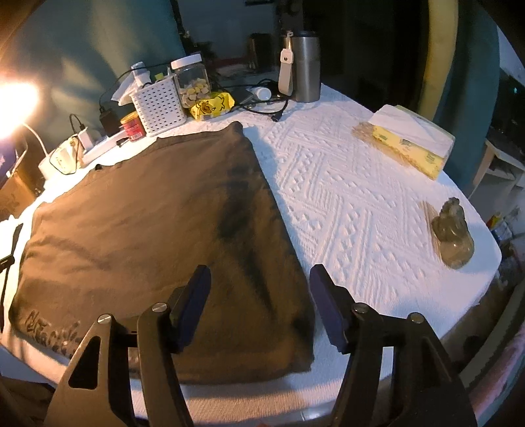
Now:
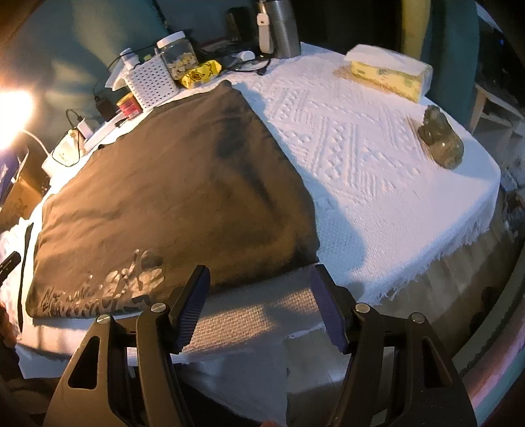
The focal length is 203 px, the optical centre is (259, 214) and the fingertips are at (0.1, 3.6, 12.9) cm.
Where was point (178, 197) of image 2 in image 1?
[171, 275]
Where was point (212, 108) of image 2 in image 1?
[218, 162]
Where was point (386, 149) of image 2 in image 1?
[397, 247]
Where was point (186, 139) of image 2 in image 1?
[185, 198]
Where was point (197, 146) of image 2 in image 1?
[196, 214]
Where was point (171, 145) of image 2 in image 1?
[168, 199]
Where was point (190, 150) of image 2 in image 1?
[188, 218]
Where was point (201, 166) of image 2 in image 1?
[198, 247]
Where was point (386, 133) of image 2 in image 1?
[400, 224]
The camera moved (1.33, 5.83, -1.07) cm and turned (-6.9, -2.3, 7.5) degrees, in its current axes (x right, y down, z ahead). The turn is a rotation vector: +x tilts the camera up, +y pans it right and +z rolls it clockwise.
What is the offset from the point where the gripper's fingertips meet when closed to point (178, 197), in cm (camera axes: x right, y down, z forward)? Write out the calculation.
Match in image 1: (171, 275)
Lens distortion: too large to triangulate
Depth by eye ≈ 18.4 cm
Right of the camera ≈ -7.9 cm
Down from the camera ≈ -1.6 cm
Offset = (right, down, depth) − fingertips = (-7.9, -1.6, 18.4) − (0.1, 3.6, 12.9) = (-8.0, -5.2, 5.5) cm
Between the fingers? no
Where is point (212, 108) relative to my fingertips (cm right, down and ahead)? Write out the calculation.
Match in image 1: (218, 162)
Lens distortion: too large to triangulate
Depth by eye ≈ 24.8 cm
Right of the camera ≈ -6.5 cm
Down from the camera ≈ -14.6 cm
Offset = (right, down, depth) − fingertips = (-6.5, -14.6, 24.8) − (0.1, 3.6, 12.9) = (-6.6, -18.2, 11.9) cm
Between the fingers? no
